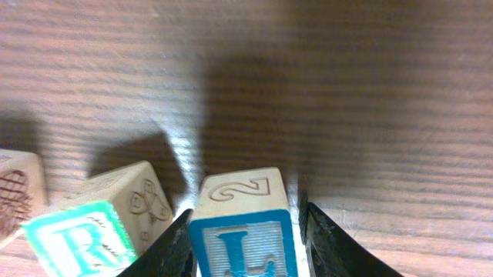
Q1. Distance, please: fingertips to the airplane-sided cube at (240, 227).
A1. ~2.3 cm.

